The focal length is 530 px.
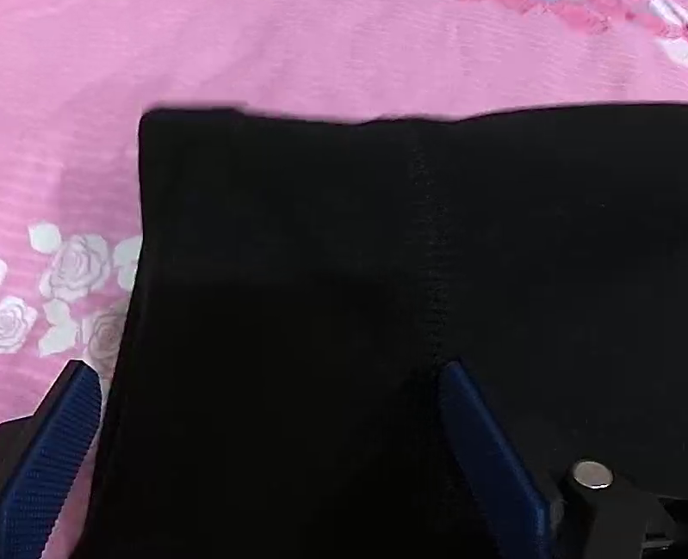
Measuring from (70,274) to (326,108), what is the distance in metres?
0.11

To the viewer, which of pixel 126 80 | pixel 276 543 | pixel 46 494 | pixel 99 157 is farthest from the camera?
pixel 126 80

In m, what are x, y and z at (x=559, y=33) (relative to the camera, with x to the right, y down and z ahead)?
(0.111, -0.117, 0.228)

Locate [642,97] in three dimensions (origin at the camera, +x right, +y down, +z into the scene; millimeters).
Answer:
(140, -78, 206)

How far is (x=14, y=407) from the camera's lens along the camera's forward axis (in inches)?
4.72

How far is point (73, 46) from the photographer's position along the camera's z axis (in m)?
0.20

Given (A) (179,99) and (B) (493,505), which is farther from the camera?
(A) (179,99)

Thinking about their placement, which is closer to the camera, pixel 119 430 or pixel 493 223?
pixel 119 430

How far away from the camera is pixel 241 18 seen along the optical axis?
0.22 metres

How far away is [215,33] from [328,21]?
0.168ft

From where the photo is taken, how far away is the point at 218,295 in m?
0.13

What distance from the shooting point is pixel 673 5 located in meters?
0.27

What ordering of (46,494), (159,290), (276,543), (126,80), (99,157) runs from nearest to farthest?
1. (46,494)
2. (276,543)
3. (159,290)
4. (99,157)
5. (126,80)

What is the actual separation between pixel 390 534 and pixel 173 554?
0.160 ft

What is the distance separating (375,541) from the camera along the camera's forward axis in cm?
10.8

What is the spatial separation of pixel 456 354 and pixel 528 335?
20mm

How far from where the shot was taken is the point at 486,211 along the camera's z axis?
14.2cm

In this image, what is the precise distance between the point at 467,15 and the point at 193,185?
0.17 m

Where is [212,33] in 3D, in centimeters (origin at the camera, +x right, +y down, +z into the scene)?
(-5.6, -10.8, 21.1)

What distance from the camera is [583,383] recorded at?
0.12 metres

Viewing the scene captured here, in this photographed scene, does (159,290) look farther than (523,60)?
No

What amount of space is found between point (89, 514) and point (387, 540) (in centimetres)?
7.0

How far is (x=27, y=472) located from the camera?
0.07 meters
